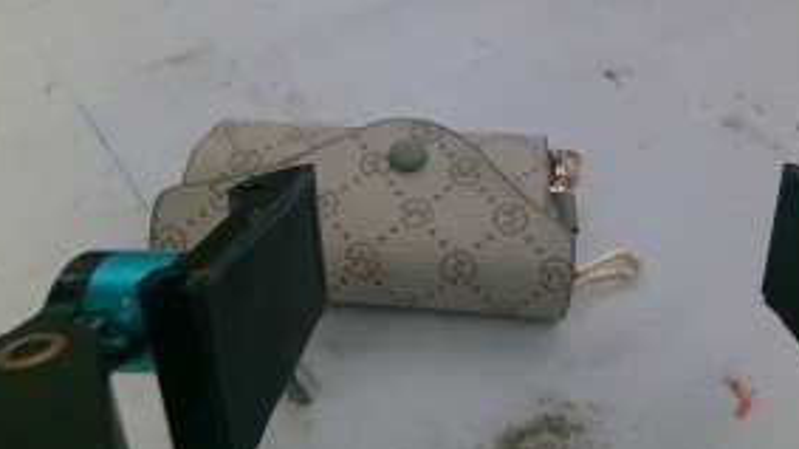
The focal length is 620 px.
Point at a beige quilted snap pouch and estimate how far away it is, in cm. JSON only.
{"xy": [430, 227], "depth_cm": 15.7}
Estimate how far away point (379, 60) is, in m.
0.26
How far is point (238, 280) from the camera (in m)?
0.07
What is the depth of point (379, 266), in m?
0.15
